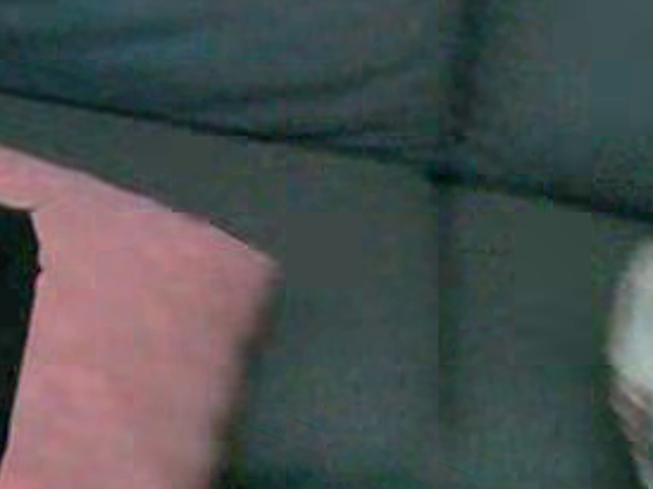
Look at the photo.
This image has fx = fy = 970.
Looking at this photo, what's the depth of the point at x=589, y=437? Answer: 14.8 inches.
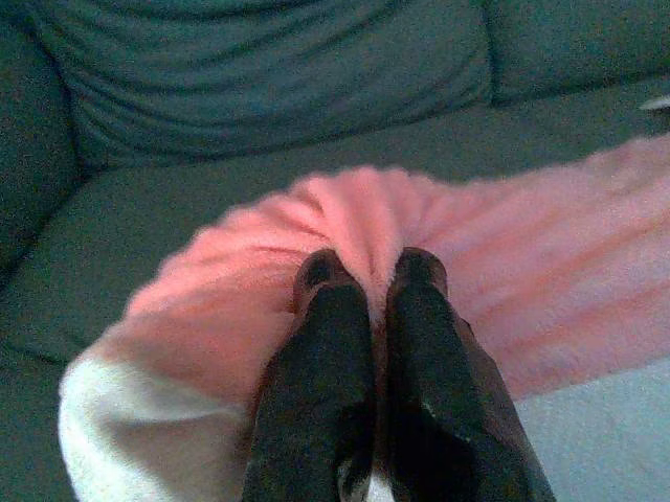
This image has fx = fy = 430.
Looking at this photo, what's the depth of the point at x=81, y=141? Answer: 17.4 inches.
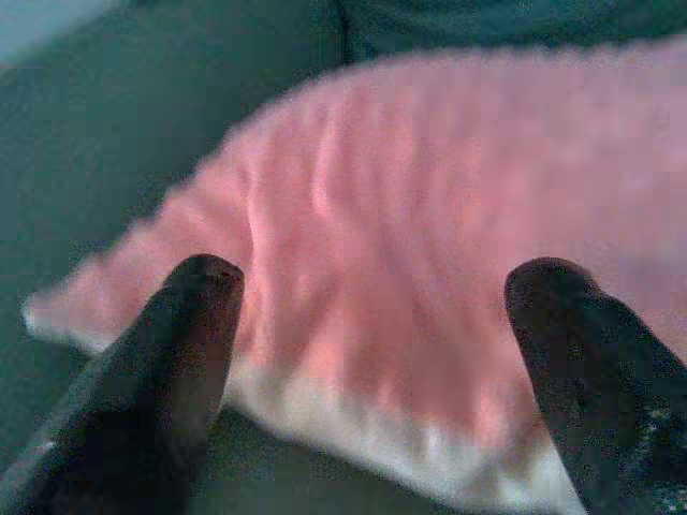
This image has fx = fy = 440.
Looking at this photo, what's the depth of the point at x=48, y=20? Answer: 11.4 inches.
